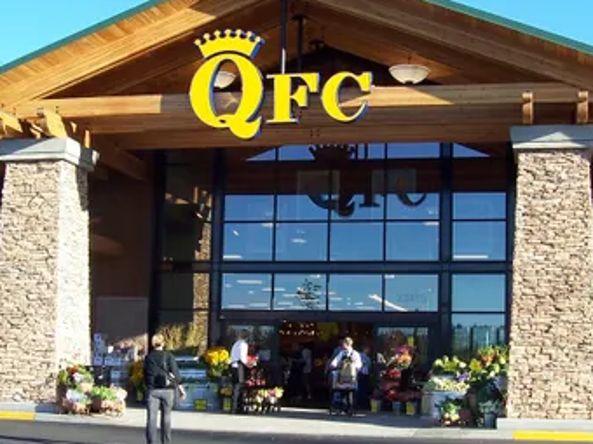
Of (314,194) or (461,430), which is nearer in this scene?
(461,430)

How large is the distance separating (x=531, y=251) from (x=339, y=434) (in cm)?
476

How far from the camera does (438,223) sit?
23.5 m

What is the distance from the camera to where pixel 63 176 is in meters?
21.3

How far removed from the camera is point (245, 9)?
2060cm

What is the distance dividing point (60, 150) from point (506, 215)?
31.3 feet

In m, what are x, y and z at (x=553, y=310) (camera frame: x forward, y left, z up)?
(18.75, -4.56, -1.58)

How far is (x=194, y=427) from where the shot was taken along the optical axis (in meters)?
19.0

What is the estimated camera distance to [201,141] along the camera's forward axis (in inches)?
912

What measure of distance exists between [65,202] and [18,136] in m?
1.67

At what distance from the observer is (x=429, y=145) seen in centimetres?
2375

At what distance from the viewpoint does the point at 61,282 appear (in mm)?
21109

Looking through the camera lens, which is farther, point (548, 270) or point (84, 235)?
point (84, 235)

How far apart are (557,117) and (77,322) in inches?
408

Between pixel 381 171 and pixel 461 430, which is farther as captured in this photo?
pixel 381 171

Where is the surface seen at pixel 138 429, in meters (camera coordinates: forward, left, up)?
(18.51, 2.71, -3.57)

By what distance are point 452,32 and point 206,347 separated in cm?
953

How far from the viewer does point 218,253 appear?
24.7 metres

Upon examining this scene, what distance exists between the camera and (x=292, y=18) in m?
21.7

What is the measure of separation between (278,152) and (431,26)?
6.28 metres

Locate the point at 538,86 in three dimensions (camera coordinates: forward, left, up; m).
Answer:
(18.79, -4.30, 2.42)
